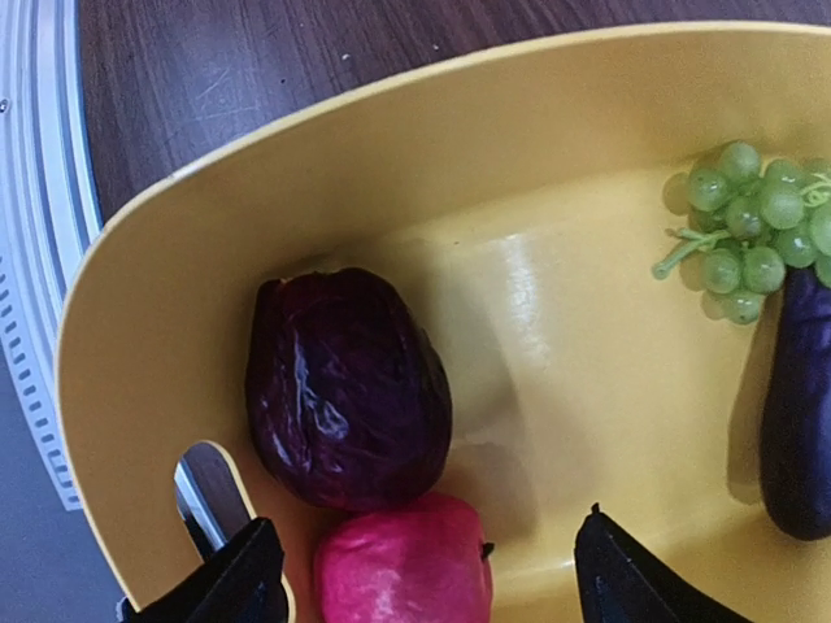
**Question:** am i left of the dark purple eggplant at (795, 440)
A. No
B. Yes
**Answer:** B.

